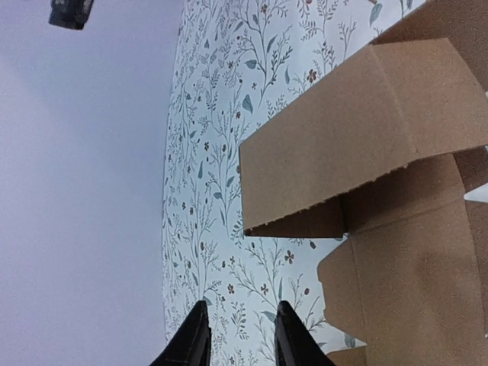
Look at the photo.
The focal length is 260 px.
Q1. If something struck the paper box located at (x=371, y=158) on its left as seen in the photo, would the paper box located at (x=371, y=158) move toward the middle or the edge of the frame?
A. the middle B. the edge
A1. B

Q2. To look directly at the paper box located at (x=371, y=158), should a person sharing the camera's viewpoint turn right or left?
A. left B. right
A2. B

